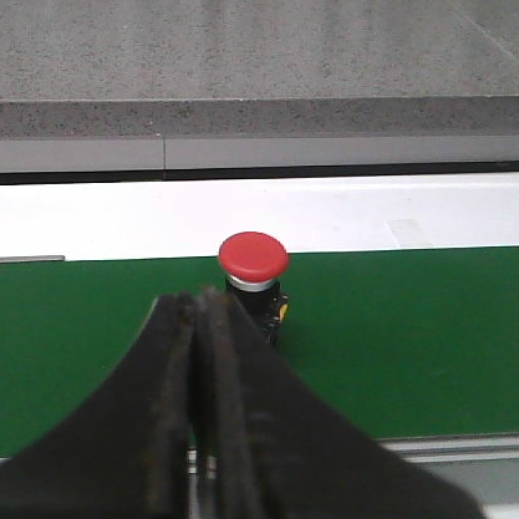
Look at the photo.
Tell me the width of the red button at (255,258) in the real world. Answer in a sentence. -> Width-wise, the red button at (255,258) comes in at 3.7 cm.
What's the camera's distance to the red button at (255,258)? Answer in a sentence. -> From where the picture was taken, the red button at (255,258) is about 33.7 cm away.
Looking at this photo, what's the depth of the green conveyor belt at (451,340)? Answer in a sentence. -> The depth of the green conveyor belt at (451,340) is 37.9 cm.
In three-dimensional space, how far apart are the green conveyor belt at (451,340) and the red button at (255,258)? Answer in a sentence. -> The 3D distance between the green conveyor belt at (451,340) and the red button at (255,258) comes to 14.2 cm.
